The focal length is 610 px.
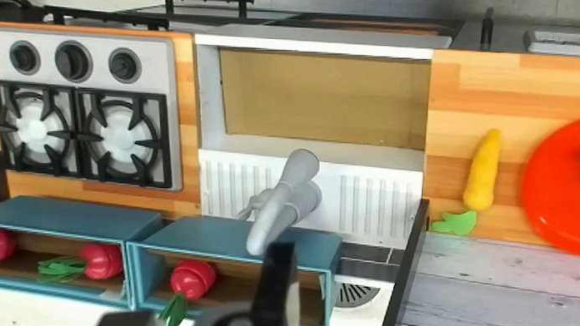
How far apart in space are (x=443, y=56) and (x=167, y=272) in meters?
0.51

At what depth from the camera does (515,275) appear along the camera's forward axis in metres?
0.72

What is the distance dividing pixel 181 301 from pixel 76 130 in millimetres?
324

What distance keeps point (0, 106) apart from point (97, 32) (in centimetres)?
21.2

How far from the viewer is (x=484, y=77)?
0.74 m

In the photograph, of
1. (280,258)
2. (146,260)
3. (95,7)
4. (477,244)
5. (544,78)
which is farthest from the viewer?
(95,7)

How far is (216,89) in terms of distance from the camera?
97.9 centimetres

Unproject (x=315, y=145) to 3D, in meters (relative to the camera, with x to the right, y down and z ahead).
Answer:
(0.041, -0.027, 0.951)

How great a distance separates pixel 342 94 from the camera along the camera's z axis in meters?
0.92

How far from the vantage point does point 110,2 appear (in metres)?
1.62

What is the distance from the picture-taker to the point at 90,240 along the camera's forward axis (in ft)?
3.20

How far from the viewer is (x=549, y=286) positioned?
0.69 metres

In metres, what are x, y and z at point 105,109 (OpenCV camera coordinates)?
(-0.273, -0.079, 0.961)

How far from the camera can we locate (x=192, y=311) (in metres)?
0.86

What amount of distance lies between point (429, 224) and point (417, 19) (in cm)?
58.7

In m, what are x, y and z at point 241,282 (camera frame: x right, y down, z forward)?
(-0.070, 0.176, 0.903)

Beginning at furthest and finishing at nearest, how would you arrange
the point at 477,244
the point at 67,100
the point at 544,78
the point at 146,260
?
the point at 67,100 → the point at 146,260 → the point at 477,244 → the point at 544,78

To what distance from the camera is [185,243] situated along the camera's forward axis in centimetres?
85.7

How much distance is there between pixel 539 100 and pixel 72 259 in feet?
2.33

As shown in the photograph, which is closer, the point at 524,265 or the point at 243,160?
the point at 524,265

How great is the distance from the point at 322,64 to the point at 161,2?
2.521ft

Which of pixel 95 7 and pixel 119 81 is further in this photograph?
pixel 95 7

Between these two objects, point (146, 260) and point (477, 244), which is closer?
point (477, 244)
